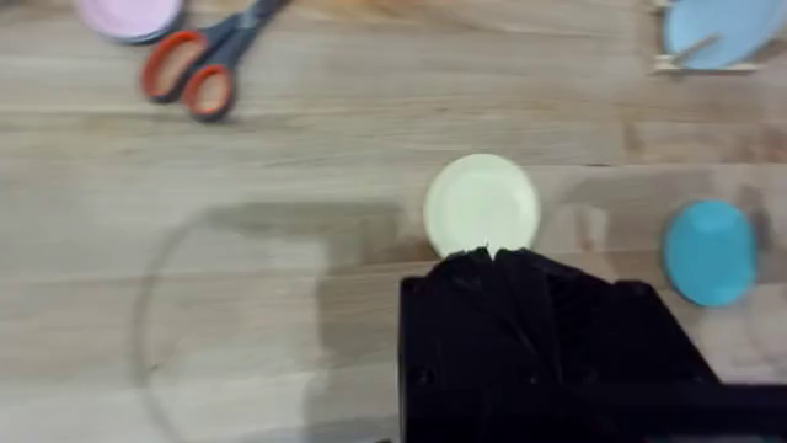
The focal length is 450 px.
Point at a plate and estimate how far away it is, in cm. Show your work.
Pixel: (482, 211)
Endpoints: (424, 207), (537, 201)
Apparent span = √((537 - 424)² + (207 - 201)²) = 113 px
Actual span ≈ 11.6 cm
Depth = focal length · actual span / apparent span = 450 · 11.6 / 113 = 46.2 cm
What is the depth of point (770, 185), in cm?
50.5
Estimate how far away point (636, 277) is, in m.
0.468
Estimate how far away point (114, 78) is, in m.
0.386
